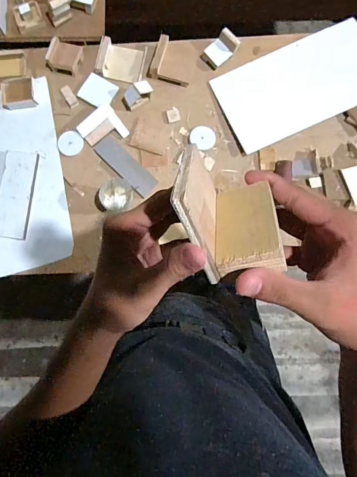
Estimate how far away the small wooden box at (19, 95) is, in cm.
71.9
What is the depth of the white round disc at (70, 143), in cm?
72.1
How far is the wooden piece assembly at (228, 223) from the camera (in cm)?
24.1
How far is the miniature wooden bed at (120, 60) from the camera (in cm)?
74.4
